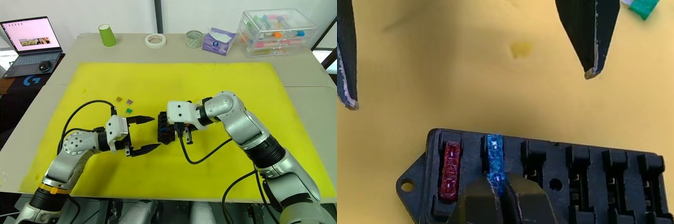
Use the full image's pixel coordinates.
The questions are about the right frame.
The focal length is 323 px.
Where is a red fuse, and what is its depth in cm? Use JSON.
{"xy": [450, 170], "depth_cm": 10.9}
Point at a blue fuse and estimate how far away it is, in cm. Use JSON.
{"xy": [493, 152], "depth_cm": 11.1}
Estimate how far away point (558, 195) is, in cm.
11.2
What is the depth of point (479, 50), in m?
0.16
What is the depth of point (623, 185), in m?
0.12
